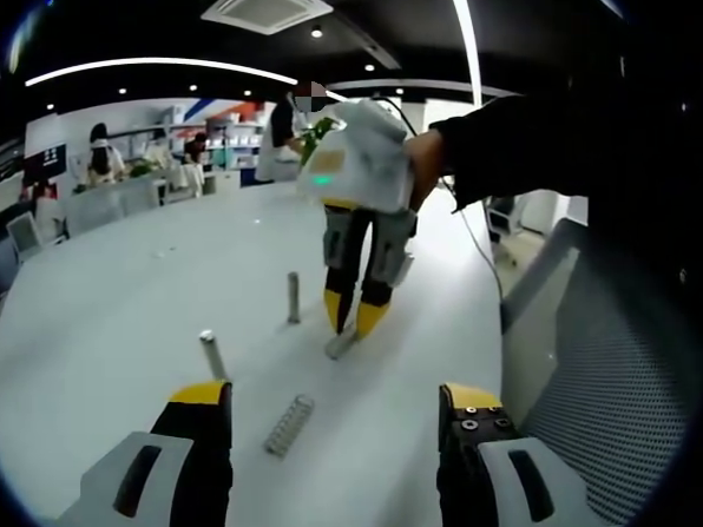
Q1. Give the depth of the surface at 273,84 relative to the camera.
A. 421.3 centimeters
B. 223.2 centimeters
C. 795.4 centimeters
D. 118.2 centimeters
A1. A.

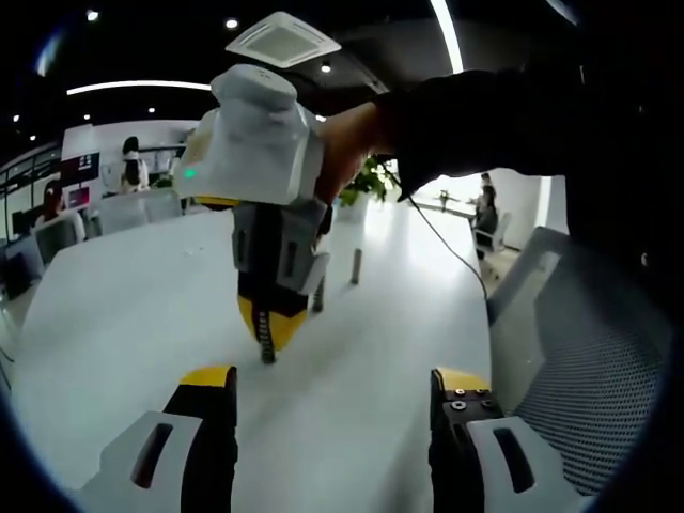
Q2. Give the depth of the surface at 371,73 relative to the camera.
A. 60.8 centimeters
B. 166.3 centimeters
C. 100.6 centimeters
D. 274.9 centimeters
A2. D.

